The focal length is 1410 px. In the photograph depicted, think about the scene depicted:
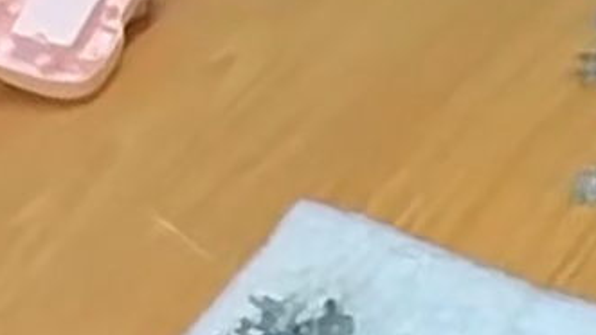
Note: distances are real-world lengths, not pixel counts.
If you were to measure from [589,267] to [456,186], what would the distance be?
0.057m

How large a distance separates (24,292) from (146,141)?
7.9cm

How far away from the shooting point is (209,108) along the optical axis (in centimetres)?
50.8

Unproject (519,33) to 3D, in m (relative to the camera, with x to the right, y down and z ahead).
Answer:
(0.084, -0.051, 0.540)

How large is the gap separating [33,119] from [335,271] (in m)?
0.152

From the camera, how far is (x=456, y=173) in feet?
1.545

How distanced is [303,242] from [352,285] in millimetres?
27

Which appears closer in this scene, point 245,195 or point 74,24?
point 245,195

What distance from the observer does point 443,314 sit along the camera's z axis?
1.310ft

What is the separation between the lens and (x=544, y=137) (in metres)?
0.482

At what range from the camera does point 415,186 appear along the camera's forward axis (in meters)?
0.469

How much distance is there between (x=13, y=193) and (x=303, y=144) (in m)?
0.101

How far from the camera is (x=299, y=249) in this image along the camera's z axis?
430 mm

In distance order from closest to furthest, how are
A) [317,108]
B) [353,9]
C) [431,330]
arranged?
[431,330] < [317,108] < [353,9]

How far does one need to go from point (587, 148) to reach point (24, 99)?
0.204 meters

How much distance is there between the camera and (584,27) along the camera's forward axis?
1.744 feet

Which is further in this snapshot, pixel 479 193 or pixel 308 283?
pixel 479 193

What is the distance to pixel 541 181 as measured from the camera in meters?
0.463

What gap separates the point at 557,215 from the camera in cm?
44.8

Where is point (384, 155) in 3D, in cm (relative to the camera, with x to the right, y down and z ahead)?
(2.9, -0.4, 48.2)

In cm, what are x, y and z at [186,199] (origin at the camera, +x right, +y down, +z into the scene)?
(-3.7, 1.0, 46.8)

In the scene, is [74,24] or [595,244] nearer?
[595,244]

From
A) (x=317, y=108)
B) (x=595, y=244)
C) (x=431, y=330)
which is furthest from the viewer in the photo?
(x=317, y=108)
